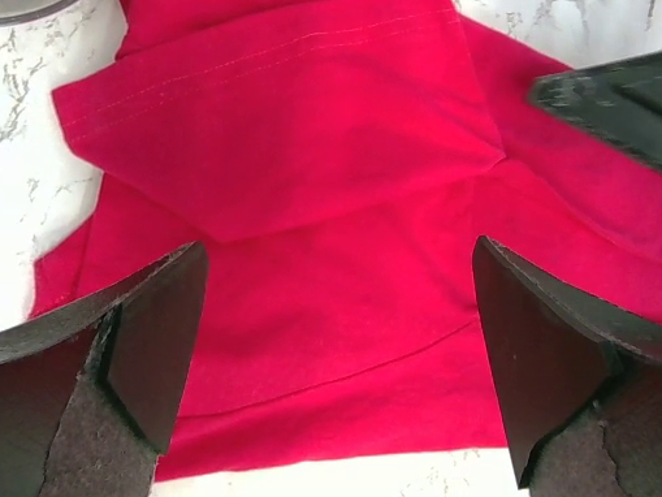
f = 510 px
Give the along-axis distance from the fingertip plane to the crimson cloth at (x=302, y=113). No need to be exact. 10 cm from the fingertips.
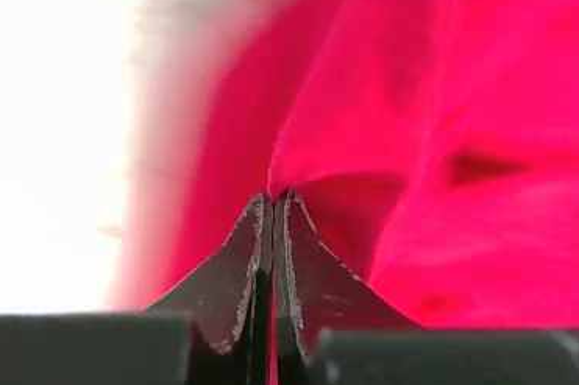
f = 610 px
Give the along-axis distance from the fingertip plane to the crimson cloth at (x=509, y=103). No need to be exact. 6 cm from the fingertips.
